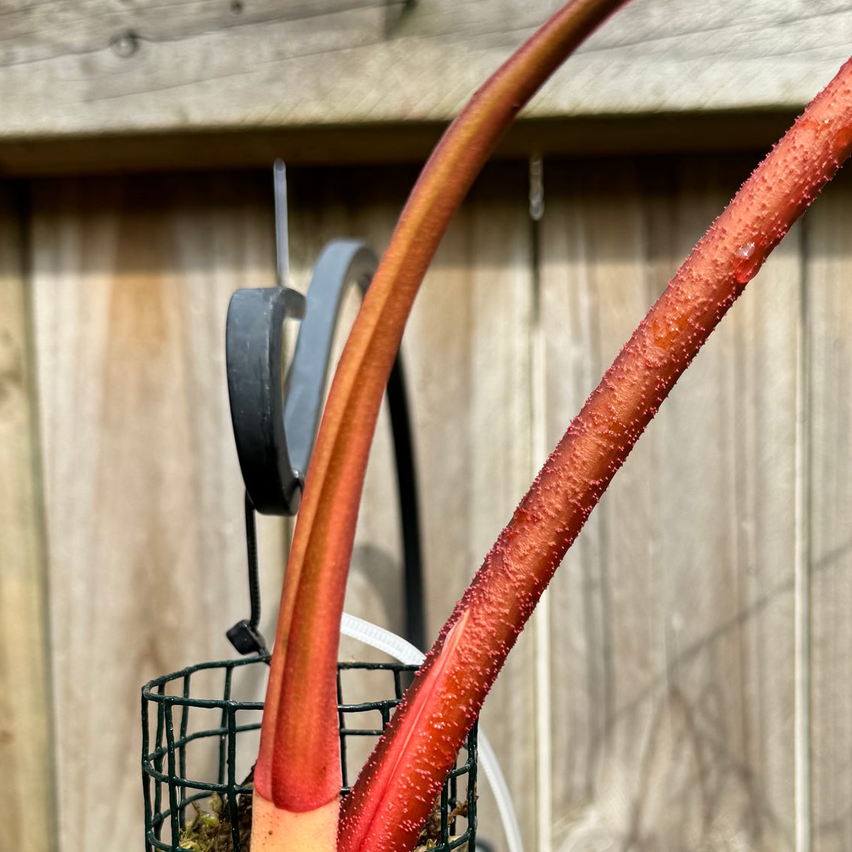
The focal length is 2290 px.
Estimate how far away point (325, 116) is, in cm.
97.6
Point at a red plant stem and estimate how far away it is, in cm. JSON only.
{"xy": [367, 373], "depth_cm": 55.9}
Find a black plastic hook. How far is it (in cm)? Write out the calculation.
Position in the image: (299, 408)
Edge pixels: (287, 289), (407, 639)
Size in the image = sqrt((407 - 287)^2 + (639 - 289)^2) = 370 px
Actual size ≈ 11.3 cm
Distance = focal length * actual size / size in the image = 2290 * 11.3 / 370 = 69.9 cm
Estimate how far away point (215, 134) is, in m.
0.985
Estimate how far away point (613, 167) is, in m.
1.028
